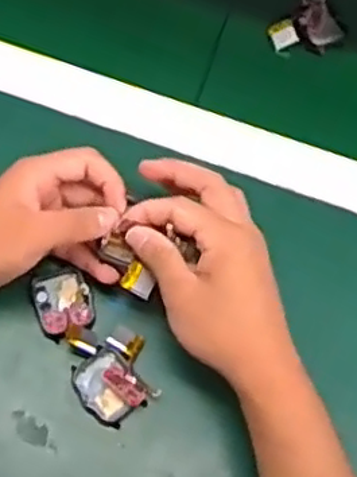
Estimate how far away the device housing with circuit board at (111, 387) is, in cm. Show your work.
Opposite edges: (81, 362), (128, 415)
True size ≈ 4.7 cm
Size in the image = sqrt((128 - 81)^2 + (415 - 362)^2) = 71 px
Focal length ≈ 780 px
Depth = focal length * true size / size in the image = 780 * 4.7 / 71 = 51.6 cm
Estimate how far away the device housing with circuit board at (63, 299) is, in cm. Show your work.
Opposite edges: (41, 275), (60, 338)
True size ≈ 4.4 cm
Size in the image = sqrt((60 - 41)^2 + (338 - 275)^2) = 66 px
Depth = focal length * true size / size in the image = 780 * 4.4 / 66 = 52.0 cm
